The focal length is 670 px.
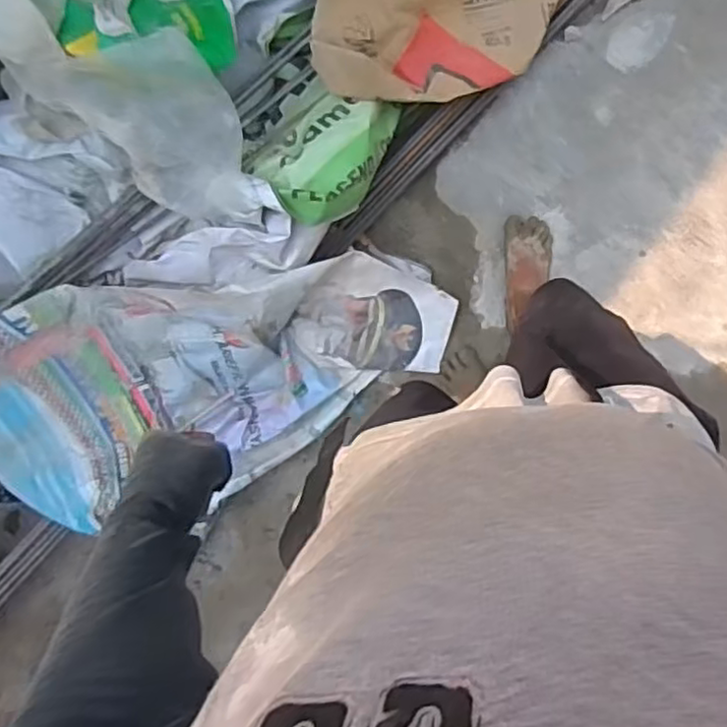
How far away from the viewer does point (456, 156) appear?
4.302 feet

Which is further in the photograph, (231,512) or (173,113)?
(231,512)

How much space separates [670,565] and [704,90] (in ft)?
4.232

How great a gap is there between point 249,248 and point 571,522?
38.04 inches

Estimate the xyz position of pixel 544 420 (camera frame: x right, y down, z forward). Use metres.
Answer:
(0.093, 0.028, 0.332)

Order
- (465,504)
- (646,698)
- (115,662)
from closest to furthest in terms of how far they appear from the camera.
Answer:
1. (646,698)
2. (465,504)
3. (115,662)

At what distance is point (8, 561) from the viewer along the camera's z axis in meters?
1.501

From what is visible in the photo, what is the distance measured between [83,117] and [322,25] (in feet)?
1.334

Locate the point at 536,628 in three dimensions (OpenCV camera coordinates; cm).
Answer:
(5.7, 8.4, 21.7)

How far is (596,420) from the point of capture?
0.324m

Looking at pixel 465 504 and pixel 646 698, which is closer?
pixel 646 698

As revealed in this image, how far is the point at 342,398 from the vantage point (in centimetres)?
137.5

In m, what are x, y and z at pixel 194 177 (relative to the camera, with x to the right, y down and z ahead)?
(-0.260, -0.305, 1.123)

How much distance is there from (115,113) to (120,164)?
0.293ft

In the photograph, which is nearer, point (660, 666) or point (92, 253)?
point (660, 666)

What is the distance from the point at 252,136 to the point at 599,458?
1.083 meters

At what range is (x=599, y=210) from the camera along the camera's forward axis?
4.137 ft

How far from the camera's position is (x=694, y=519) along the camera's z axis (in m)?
0.258

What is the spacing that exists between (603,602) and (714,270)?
1.225 meters

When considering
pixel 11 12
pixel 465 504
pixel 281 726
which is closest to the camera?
pixel 281 726

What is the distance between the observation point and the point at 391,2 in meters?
1.105

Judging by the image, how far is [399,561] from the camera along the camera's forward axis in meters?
0.264

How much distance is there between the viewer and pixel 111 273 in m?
1.241
